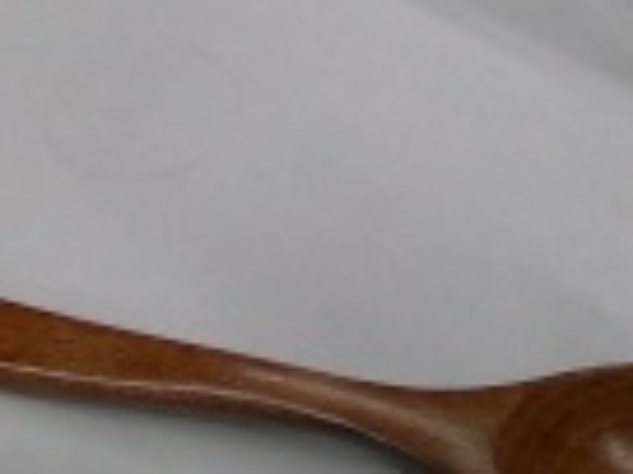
greater camera distance (the spot at (286,2), the spot at (523,355))	The spot at (286,2)
Euclidean the wooden spoon @ (300,415)–the spot at (286,2)	10 cm
distance from camera to the spot at (127,230)	18 cm
